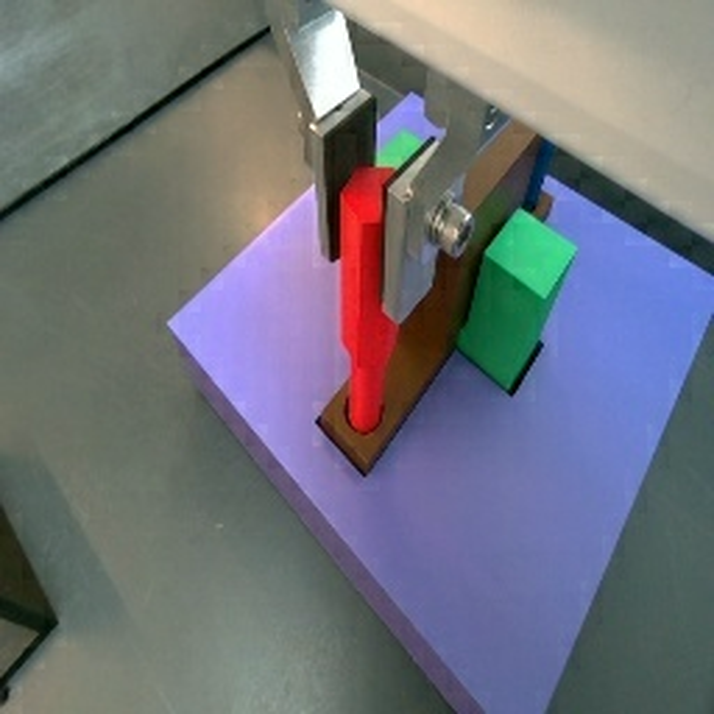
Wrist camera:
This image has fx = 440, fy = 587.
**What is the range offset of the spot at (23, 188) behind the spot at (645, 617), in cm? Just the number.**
14.6

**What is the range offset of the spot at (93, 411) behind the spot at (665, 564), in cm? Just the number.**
5.0

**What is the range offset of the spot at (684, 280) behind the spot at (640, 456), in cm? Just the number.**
4.5

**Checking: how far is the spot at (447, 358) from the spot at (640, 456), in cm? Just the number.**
9.7

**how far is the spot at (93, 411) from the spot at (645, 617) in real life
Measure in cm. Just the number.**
34.0

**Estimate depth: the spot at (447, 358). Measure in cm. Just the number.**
23.0

